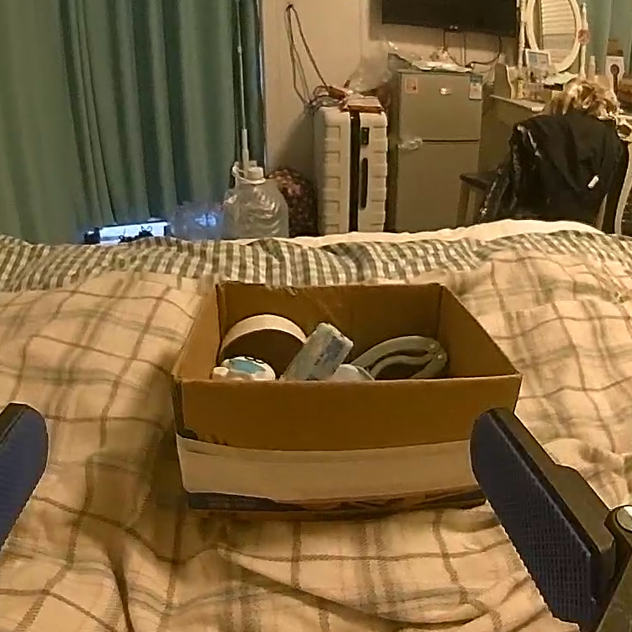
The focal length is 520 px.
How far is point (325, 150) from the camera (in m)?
2.072
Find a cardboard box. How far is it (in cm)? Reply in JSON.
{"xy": [261, 447], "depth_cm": 29.6}
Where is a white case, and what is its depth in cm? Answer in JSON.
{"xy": [349, 141], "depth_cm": 203.3}
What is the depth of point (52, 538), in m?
0.301
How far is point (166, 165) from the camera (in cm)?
249.8
